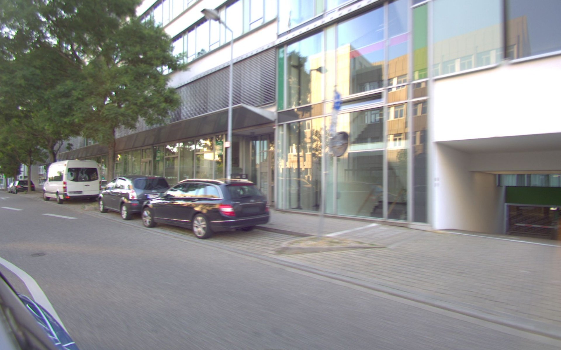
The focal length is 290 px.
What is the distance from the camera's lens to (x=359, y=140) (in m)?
11.9

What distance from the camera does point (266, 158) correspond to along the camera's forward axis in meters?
14.4

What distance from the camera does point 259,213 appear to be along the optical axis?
7201 mm

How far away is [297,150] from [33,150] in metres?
33.6

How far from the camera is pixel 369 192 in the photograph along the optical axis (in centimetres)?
1290

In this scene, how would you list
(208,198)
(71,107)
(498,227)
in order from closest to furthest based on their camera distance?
(208,198) < (71,107) < (498,227)

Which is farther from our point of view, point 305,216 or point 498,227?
point 498,227

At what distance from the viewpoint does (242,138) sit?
1541 cm

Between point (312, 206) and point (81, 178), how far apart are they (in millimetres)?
13756

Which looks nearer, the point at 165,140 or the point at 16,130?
the point at 165,140

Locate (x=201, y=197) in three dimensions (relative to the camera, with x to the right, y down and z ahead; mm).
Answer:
(-1866, 584, 7297)

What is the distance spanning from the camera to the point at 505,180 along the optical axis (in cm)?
2099

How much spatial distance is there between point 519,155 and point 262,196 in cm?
987

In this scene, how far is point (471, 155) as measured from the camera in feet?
38.5

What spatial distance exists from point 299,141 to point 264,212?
19.7ft

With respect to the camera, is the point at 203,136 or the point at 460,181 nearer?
the point at 460,181

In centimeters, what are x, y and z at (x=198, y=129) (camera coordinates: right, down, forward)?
(-390, -217, 1461)

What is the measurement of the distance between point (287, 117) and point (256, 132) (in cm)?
311

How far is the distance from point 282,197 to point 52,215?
9.90 meters

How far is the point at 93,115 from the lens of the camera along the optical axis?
11.1 metres

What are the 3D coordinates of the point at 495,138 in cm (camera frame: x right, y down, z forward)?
(567, -90, 755)

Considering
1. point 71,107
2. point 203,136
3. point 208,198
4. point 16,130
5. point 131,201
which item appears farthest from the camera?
point 16,130

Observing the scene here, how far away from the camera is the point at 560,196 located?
1919 cm
